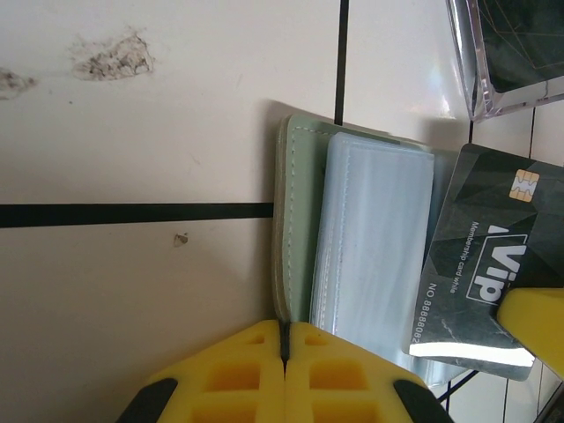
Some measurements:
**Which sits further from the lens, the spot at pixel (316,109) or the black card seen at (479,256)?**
The black card seen at (479,256).

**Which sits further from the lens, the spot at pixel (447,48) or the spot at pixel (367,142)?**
The spot at pixel (447,48).

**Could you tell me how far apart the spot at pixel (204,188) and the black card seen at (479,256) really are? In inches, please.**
About 4.4 inches.

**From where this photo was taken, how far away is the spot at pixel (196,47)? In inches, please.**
About 3.0 inches.

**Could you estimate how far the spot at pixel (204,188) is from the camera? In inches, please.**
About 3.2 inches.

